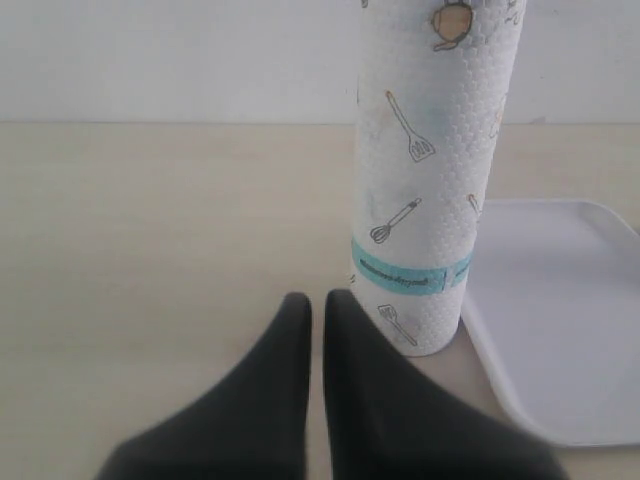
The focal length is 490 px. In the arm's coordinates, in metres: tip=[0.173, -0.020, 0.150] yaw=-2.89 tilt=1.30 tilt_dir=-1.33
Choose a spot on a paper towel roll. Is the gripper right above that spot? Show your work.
Paper towel roll: pixel (431, 180)
Where the gripper would land: below the image
Offset right in the image ≈ 0.060 m
Offset up in the image ≈ 0.146 m
Image right, in the arm's axes = (cos(yaw), sin(yaw)) = (cos(-2.89), sin(-2.89)) = (-0.969, -0.249)
Image up, in the arm's axes = (-sin(yaw), cos(yaw)) = (0.249, -0.969)
Move = offset right * image right + offset up * image up = 0.060 * (-0.969, -0.249) + 0.146 * (0.249, -0.969) = (-0.022, -0.156) m
Goal = tip + move = (0.173, -0.020) + (-0.022, -0.156) = (0.151, -0.176) m
Length of the move = sqrt((-0.022)^2 + (-0.156)^2) = 0.158 m
Lined up (within 0.02 m)? 0.158 >= 0.02, so no
